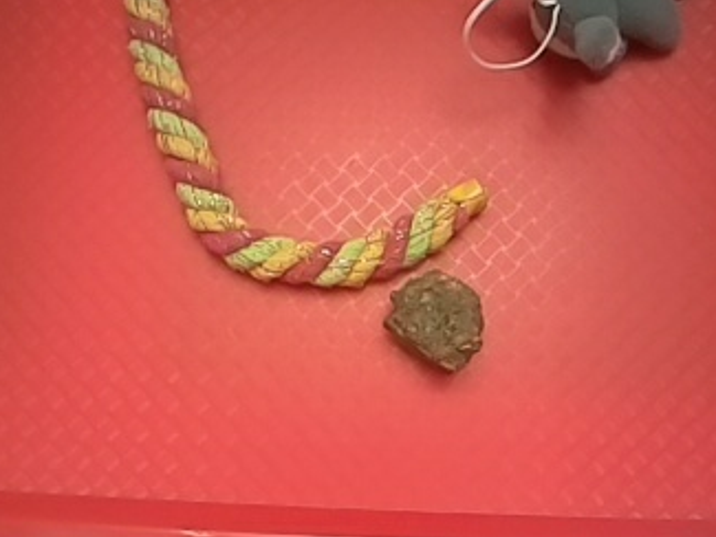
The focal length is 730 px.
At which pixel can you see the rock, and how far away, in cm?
(437, 318), 26 centimeters
